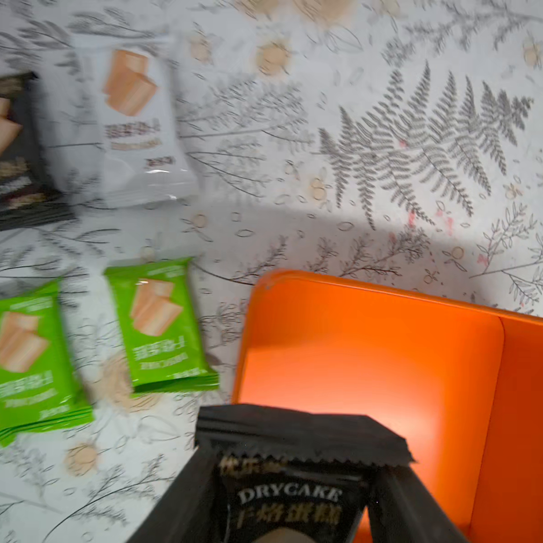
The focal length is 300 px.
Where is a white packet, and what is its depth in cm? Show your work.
Location: (147, 174)
Edge pixels: (123, 39), (152, 201)
Size in the image = √((152 - 123)² + (201 - 39)²) = 165 px
True size ≈ 9.3 cm
Distance from the camera = focal length · true size / size in the image = 300 · 9.3 / 165 = 16.9 cm
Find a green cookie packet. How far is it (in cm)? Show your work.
Location: (165, 355)
Edge pixels: (147, 264), (177, 391)
Size in the image = √((177 - 147)² + (391 - 264)²) = 130 px
True size ≈ 7.4 cm
Distance from the camera = focal length · true size / size in the image = 300 · 7.4 / 130 = 17.1 cm
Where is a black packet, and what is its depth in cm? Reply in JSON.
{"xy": [15, 197], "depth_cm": 16.8}
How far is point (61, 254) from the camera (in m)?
0.185
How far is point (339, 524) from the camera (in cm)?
7.9
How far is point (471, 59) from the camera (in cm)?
20.6
